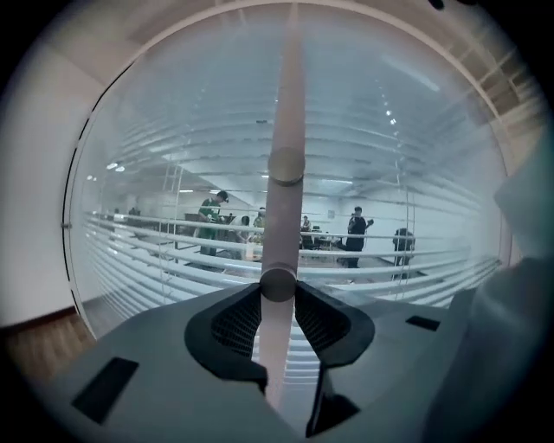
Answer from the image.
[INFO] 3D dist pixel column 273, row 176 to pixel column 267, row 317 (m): 0.137
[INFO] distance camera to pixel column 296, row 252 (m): 0.115
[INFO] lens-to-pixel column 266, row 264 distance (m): 0.114
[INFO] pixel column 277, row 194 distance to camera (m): 0.116
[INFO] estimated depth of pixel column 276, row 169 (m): 0.111
